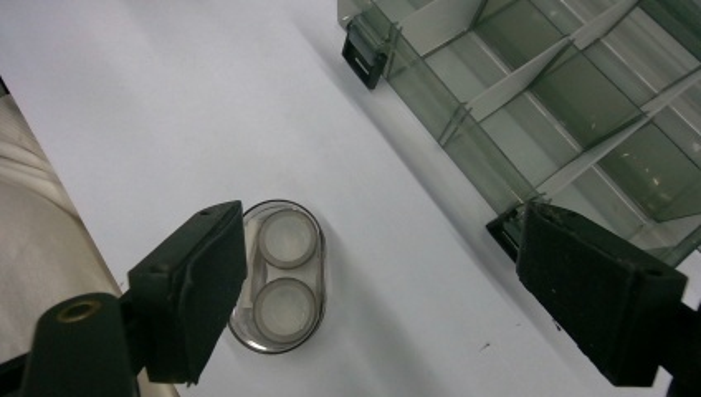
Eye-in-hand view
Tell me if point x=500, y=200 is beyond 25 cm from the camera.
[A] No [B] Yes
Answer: [A]
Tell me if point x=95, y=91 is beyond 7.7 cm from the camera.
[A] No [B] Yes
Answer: [B]
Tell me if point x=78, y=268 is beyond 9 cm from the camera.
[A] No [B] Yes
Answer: [B]
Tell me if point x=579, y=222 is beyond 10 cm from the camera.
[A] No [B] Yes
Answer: [A]
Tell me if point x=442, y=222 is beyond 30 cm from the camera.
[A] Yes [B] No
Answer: [B]
